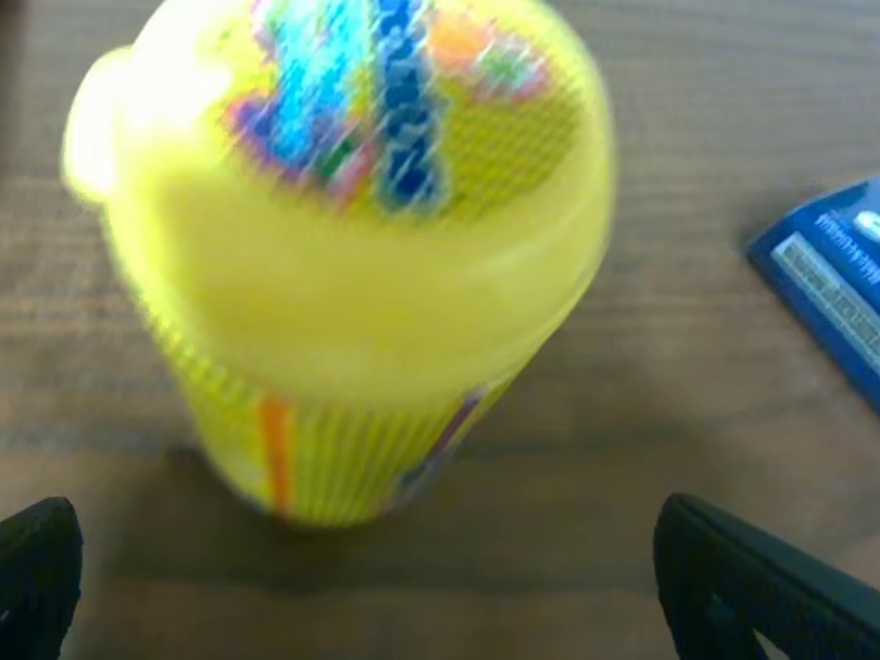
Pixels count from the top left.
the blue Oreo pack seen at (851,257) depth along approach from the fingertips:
0.07 m
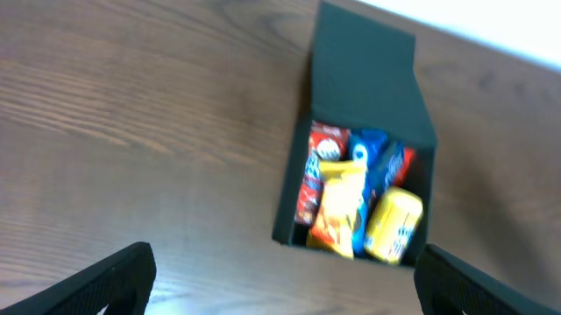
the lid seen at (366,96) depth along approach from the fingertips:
0.35 m
